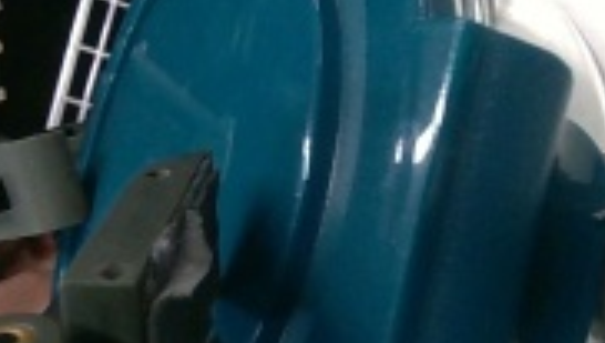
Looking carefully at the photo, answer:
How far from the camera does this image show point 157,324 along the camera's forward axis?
69mm

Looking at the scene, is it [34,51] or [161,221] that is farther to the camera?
[34,51]

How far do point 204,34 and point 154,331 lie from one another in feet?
0.293

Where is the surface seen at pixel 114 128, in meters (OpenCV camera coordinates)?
(-0.049, -0.011, 0.192)

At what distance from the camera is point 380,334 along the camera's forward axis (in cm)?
7.7

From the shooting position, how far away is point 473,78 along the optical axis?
3.04 inches

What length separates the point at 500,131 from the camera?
0.078 m

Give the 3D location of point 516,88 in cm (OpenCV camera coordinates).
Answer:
(2.4, -0.9, 7.9)

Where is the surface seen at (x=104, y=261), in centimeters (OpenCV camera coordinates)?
(-1.9, 0.9, 7.1)

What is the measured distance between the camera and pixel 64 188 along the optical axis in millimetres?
183

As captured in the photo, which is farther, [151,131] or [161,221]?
[151,131]

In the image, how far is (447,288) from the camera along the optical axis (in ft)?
0.250

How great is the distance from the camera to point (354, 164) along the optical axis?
0.088m

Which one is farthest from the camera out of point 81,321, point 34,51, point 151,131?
point 34,51

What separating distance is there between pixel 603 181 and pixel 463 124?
0.069 ft

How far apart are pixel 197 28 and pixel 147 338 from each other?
0.096 meters

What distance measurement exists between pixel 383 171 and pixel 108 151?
0.126 meters

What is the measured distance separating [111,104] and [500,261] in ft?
0.471

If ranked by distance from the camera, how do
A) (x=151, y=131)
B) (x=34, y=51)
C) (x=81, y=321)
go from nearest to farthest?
(x=81, y=321)
(x=151, y=131)
(x=34, y=51)

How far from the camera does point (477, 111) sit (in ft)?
0.253

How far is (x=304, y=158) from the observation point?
97mm

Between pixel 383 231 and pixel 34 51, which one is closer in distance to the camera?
pixel 383 231
